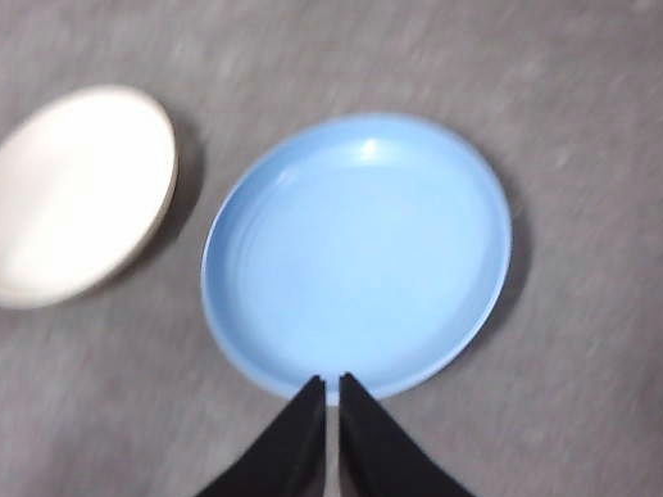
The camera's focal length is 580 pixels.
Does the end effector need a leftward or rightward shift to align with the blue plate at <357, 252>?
right
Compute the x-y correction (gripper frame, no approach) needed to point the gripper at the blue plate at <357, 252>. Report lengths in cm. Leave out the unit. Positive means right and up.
1.8, -6.5
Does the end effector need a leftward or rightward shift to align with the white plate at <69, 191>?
left
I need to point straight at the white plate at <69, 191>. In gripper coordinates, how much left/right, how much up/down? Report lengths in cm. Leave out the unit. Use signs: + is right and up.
-21.9, -5.5
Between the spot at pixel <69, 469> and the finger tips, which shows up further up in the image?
the finger tips
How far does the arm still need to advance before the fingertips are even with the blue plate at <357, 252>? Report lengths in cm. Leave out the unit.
25.3
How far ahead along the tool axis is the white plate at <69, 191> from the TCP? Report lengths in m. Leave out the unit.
0.372
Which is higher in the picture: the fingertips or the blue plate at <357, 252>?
the blue plate at <357, 252>
